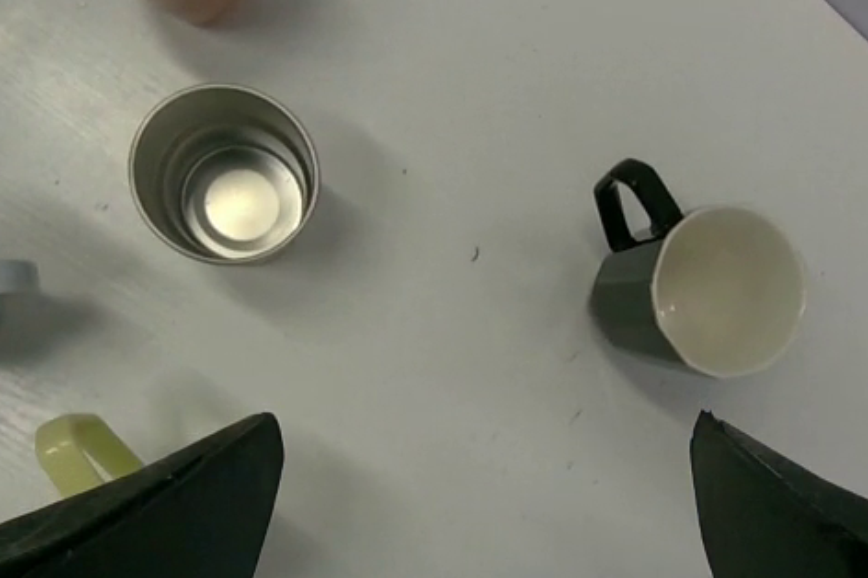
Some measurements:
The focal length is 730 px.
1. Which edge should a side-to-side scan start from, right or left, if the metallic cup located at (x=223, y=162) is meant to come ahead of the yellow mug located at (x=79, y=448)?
right
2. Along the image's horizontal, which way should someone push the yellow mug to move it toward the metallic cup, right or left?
right
